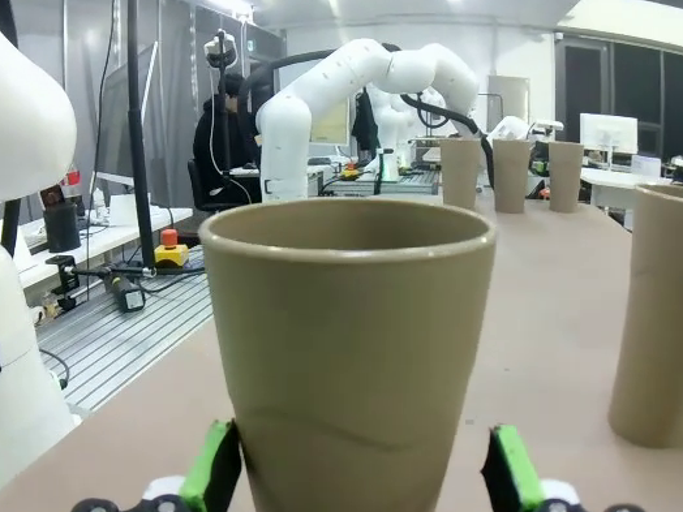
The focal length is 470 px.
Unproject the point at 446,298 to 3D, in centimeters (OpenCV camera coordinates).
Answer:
(2.1, 0.8, 9.1)

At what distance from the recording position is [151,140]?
4.147 meters

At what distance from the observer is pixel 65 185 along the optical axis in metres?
1.267

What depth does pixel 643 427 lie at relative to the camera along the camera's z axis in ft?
0.802

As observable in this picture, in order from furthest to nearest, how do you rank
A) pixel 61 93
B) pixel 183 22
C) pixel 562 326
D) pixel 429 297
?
pixel 183 22 → pixel 562 326 → pixel 61 93 → pixel 429 297

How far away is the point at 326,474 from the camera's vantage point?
0.340 ft

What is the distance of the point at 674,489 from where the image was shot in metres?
0.203

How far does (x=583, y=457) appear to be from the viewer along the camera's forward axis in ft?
0.811

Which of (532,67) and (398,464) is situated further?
(532,67)

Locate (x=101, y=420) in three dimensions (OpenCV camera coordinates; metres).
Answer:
(-0.179, 0.120, 0.301)

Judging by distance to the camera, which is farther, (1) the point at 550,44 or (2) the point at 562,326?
(1) the point at 550,44

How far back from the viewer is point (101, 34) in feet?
12.114

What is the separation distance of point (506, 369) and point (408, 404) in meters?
0.298

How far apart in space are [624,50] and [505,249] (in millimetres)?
5922

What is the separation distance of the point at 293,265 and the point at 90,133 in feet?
15.176

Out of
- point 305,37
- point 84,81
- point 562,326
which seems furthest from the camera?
point 305,37

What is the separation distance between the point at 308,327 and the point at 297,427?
27 mm

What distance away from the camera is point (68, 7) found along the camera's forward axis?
3259 millimetres

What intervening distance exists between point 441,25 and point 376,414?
6338 mm

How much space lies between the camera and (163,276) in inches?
41.77

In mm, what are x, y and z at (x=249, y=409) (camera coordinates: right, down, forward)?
(-22, 37, 106)

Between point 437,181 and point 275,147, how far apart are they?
177.5 centimetres

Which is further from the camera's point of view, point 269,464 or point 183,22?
point 183,22
